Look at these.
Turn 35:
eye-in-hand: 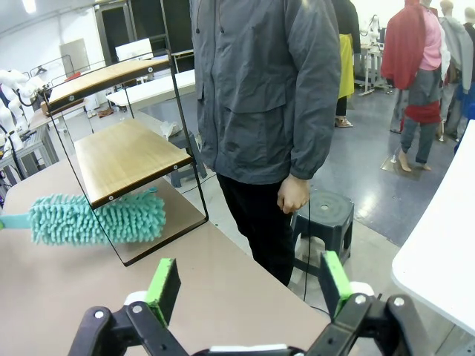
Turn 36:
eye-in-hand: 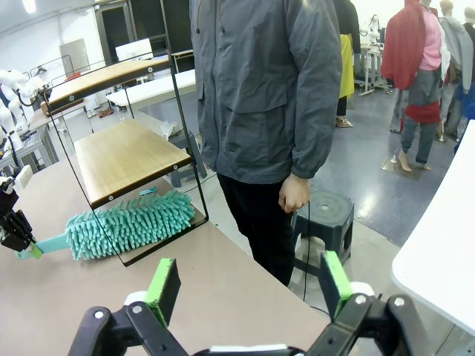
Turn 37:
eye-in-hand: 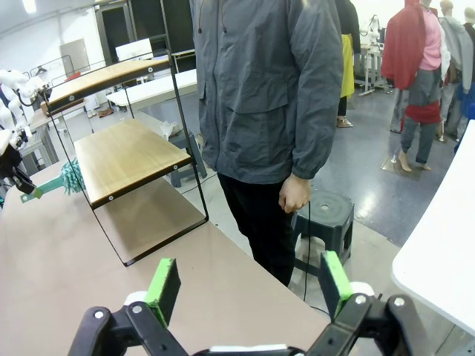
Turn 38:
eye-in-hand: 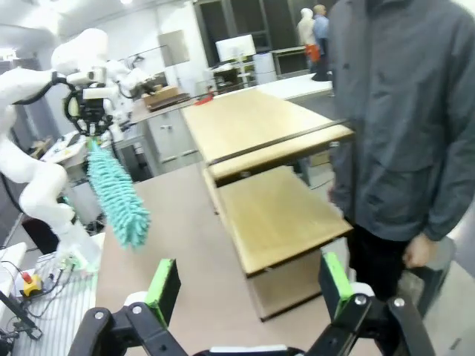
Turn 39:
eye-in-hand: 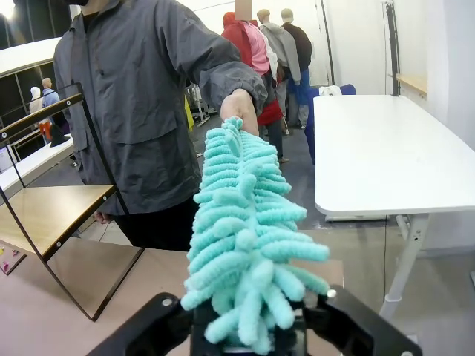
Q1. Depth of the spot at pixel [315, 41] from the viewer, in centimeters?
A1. 378.2 cm, roughly.

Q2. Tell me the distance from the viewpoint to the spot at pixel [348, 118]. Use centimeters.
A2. It's roughly 106.5 cm from the lens.

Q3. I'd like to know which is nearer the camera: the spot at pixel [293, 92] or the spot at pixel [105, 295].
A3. That would be the spot at pixel [105, 295].

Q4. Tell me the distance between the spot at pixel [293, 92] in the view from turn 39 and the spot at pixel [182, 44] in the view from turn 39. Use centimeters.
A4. Looks like 290.6 cm.

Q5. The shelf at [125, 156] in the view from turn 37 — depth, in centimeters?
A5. Looks like 53.8 cm.

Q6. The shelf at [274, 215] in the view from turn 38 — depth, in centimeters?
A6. Around 51.5 cm.

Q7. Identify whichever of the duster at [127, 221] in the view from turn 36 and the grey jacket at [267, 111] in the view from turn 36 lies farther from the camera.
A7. The grey jacket, by depth.

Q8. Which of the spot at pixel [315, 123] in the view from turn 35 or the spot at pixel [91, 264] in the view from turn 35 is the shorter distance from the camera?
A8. Closer: the spot at pixel [91, 264] in the view from turn 35

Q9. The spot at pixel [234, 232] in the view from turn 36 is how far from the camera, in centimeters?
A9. I'd say 173.7 cm.

